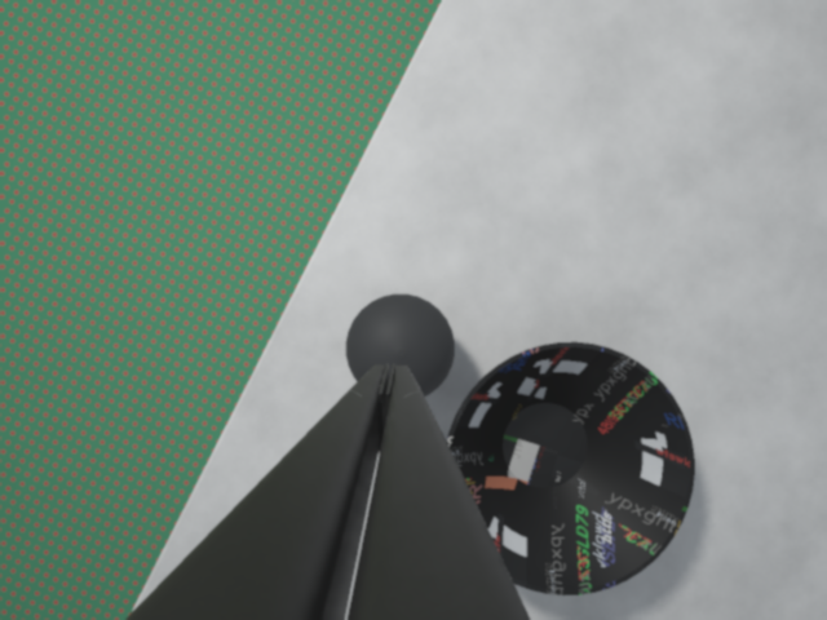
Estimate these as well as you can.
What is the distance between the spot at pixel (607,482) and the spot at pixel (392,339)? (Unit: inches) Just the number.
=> 7.0
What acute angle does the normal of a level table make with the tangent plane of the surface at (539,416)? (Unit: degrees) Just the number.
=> 90
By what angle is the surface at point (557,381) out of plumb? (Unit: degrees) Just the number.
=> 41
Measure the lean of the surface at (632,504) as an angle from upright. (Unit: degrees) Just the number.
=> 40
